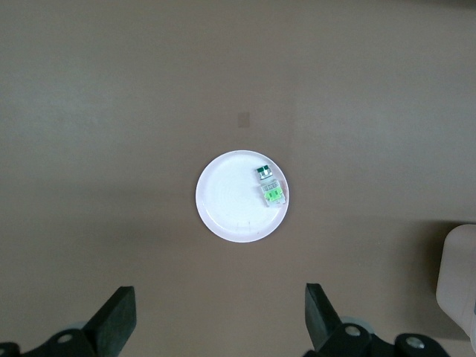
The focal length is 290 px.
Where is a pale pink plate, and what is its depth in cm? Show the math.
Pixel: (231, 201)
Endpoints: (195, 196), (288, 196)
Apparent span = 288 - 195 = 93 px
Physical span ~ 18.6 cm
Distance from the camera = focal length * physical span / apparent span = 290 * 18.6 / 93 = 58.0 cm
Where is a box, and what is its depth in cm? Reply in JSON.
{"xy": [457, 275], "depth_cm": 53.4}
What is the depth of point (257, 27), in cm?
55.4
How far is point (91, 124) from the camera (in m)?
0.573
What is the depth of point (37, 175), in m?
0.583
